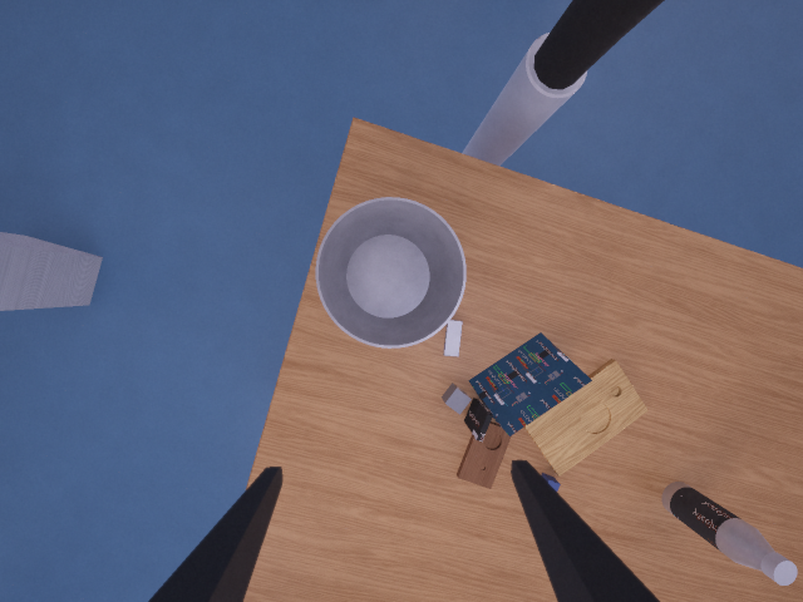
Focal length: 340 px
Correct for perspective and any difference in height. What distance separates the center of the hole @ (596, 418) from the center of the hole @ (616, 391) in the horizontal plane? Approximately 5 cm
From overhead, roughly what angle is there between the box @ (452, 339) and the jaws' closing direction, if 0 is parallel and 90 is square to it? Approximately 83°
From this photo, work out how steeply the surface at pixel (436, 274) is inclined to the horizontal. Approximately 71°
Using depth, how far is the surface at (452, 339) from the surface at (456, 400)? Approximately 9 cm
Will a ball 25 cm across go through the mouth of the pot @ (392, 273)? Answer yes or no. No
